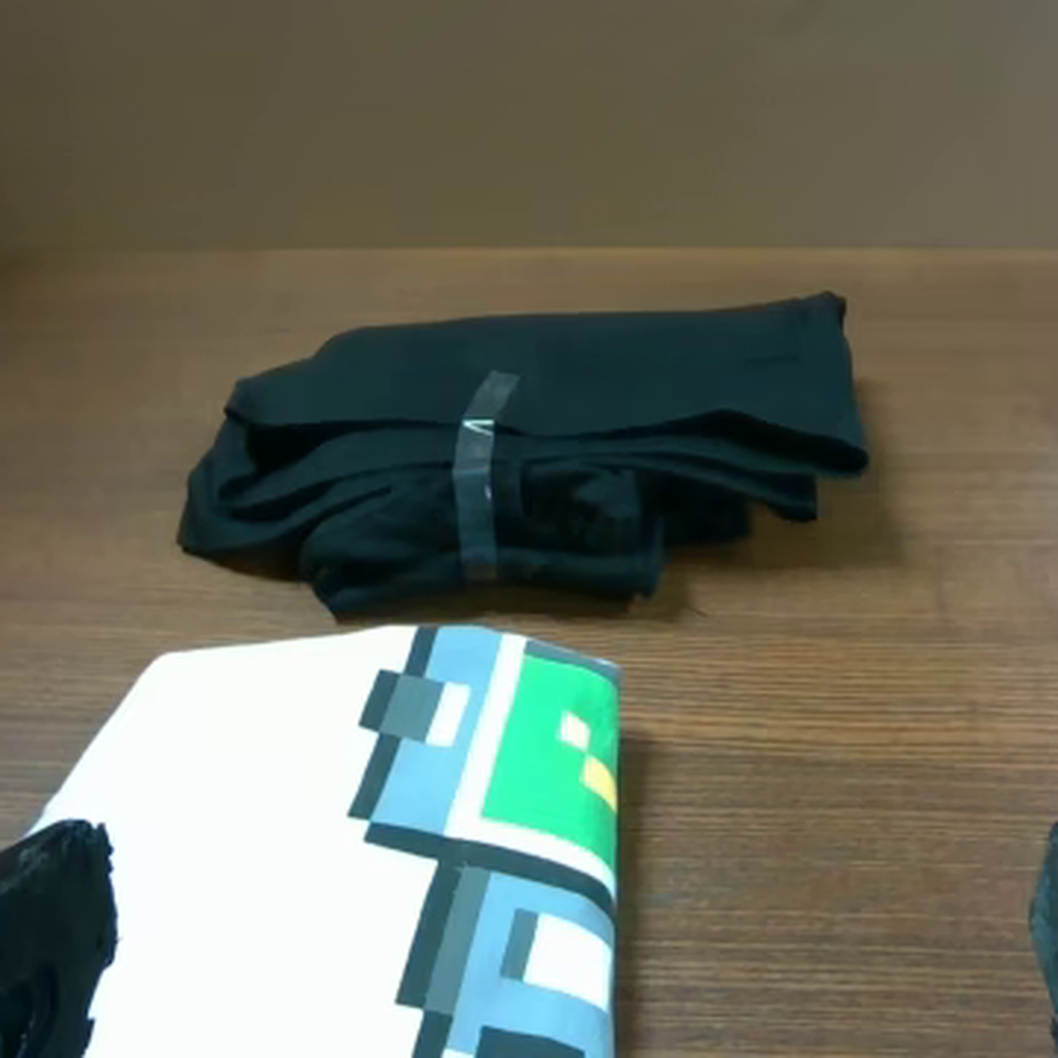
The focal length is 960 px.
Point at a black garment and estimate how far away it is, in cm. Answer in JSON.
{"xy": [680, 412], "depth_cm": 34.5}
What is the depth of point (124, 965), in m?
0.198
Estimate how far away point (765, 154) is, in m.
0.542
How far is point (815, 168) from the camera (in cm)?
54.5
